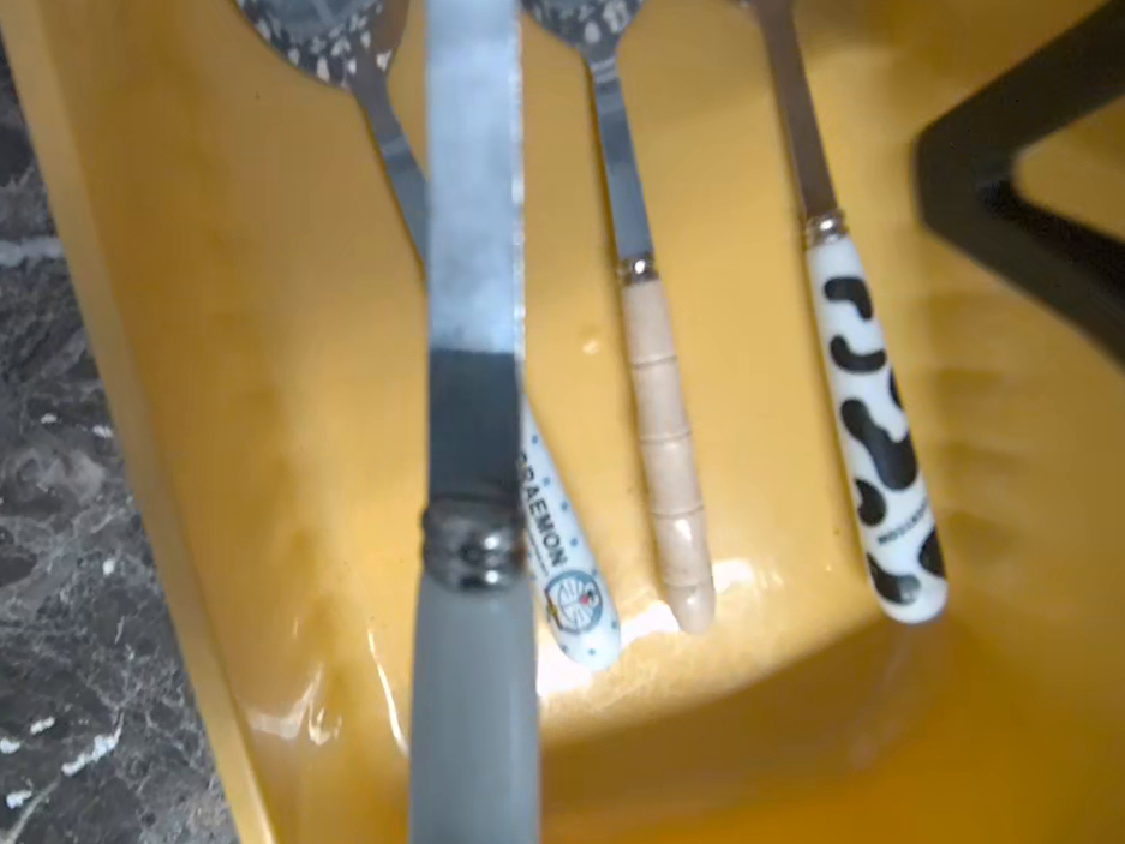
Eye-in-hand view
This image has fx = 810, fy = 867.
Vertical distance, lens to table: 186 millimetres
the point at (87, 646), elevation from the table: 0 millimetres
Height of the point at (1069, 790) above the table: 45 millimetres
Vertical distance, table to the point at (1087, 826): 51 millimetres
